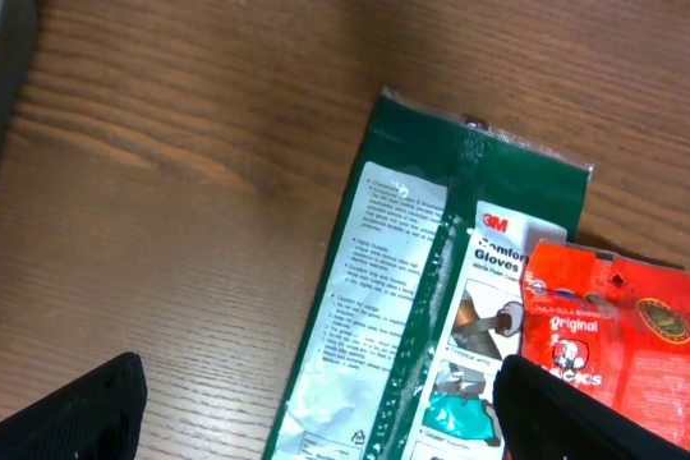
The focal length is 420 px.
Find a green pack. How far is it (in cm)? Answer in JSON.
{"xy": [460, 193], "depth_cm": 24.5}
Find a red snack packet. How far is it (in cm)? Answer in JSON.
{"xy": [616, 308], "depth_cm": 22.7}
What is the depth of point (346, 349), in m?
0.236
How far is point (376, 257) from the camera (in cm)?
23.8
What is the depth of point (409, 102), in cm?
25.3
